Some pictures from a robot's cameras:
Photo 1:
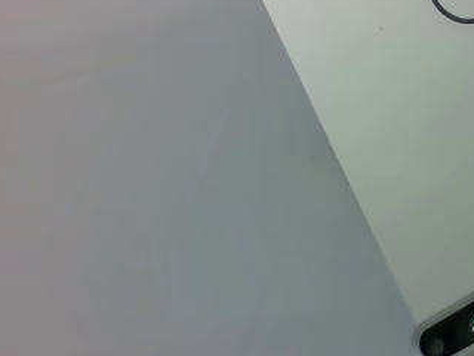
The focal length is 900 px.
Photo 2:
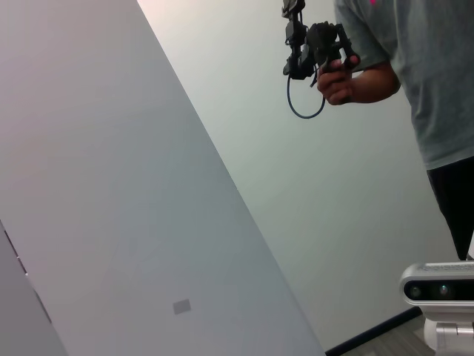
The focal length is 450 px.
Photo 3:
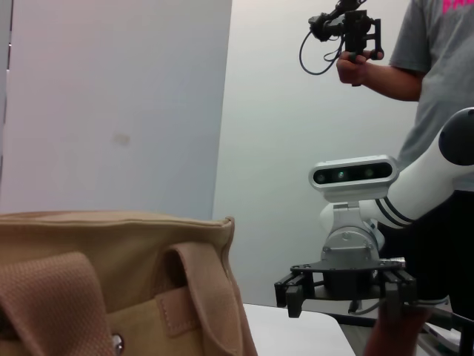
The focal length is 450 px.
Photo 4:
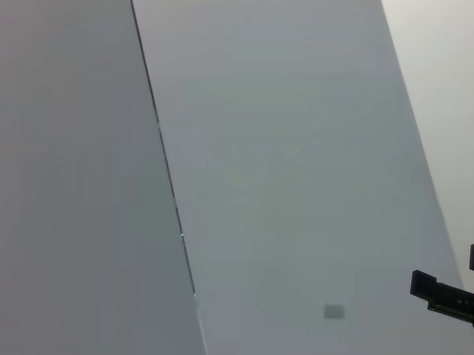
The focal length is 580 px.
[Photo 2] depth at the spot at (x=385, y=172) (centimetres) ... 238.7
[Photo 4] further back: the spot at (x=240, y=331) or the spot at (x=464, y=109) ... spot at (x=464, y=109)
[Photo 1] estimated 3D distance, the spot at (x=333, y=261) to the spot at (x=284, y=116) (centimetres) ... 15.3
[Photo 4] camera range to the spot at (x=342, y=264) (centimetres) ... 89.3
